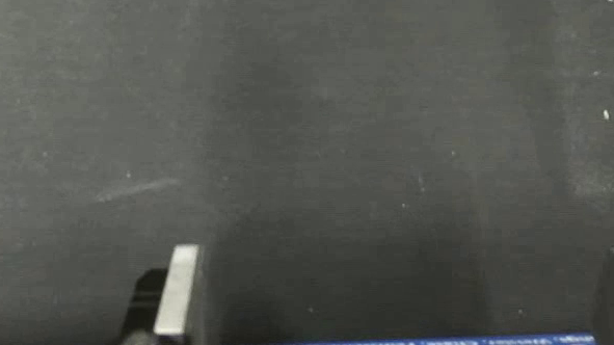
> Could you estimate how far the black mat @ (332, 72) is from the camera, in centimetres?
18.7
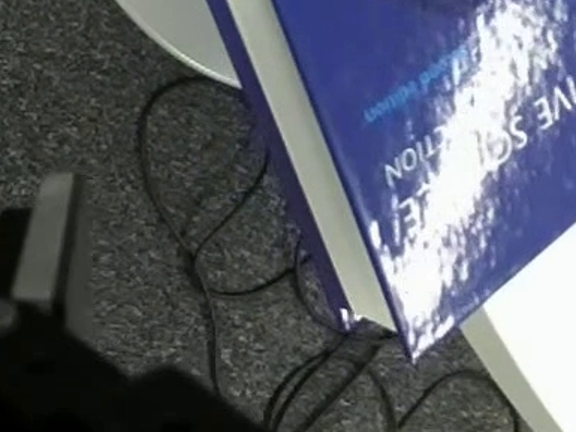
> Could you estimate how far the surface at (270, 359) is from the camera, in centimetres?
116.9
